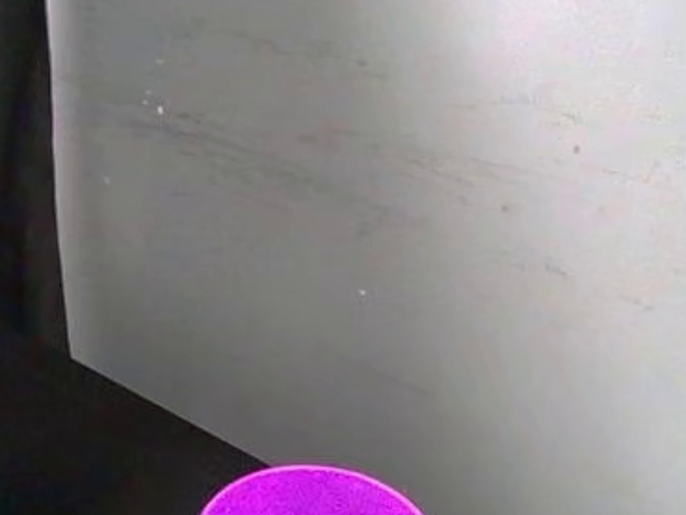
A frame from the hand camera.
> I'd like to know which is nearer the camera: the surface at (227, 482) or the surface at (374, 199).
the surface at (227, 482)
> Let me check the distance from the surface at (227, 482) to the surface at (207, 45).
21.1 in
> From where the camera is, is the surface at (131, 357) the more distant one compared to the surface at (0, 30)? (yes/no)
yes
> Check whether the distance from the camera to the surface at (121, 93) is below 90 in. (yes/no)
yes
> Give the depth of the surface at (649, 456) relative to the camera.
28.7 in
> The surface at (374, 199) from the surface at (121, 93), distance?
15.0 in
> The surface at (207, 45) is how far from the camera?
34.1 in
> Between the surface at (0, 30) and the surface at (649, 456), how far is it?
34.3 in
